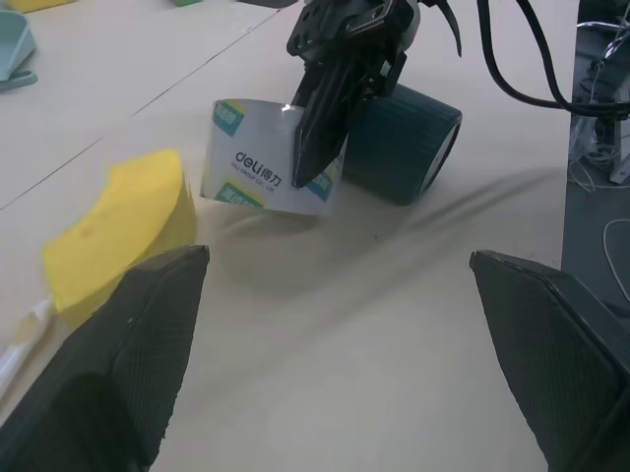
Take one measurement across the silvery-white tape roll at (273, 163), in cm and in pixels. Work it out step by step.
Actual size ≈ 6.4 cm
Endpoints: (266, 209), (283, 104)
Apparent size = √((283 − 266)² + (209 − 104)²) = 106 px
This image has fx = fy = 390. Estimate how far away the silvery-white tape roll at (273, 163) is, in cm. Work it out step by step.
Distance = focal length × actual size ÷ apparent size = 390 × 6.4 ÷ 106 = 23.5 cm
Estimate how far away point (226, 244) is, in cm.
28.0
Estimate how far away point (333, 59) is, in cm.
23.4
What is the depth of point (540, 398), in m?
0.072
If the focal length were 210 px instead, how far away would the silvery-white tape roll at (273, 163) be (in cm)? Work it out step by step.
Distance = focal length × actual size ÷ apparent size = 210 × 6.4 ÷ 106 = 12.7 cm
